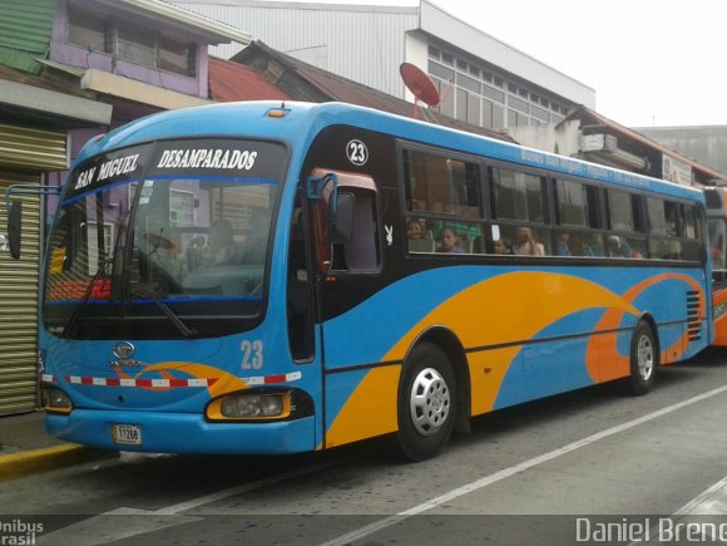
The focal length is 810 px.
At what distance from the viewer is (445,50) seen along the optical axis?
92.7ft

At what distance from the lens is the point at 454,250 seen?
24.8 ft

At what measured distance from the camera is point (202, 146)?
5990mm

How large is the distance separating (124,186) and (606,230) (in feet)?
21.2

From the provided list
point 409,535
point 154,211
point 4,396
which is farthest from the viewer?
point 4,396

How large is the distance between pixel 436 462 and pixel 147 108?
27.5 feet

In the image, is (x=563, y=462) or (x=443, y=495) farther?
(x=563, y=462)

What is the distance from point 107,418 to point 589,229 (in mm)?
6377

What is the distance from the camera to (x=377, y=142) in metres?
6.78

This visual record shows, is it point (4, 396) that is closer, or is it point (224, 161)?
point (224, 161)

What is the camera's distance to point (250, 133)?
6.03m

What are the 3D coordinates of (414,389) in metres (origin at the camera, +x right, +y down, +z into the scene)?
(0.43, 1.00, 6.93)

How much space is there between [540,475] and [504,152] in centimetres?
344

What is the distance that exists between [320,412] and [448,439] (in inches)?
79.1

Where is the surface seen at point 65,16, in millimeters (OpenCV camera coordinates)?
(-4693, -4031, 12708)

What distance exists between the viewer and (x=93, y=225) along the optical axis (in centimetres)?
635

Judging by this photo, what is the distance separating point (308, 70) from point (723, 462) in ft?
52.6

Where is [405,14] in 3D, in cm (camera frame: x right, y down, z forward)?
(137, -842, 2643)

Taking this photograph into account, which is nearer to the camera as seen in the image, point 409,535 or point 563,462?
point 409,535

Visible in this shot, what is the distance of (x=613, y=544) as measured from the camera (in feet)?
16.0

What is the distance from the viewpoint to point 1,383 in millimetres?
9199

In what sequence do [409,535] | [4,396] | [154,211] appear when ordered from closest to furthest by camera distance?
[409,535] → [154,211] → [4,396]

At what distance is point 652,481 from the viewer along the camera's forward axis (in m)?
6.34
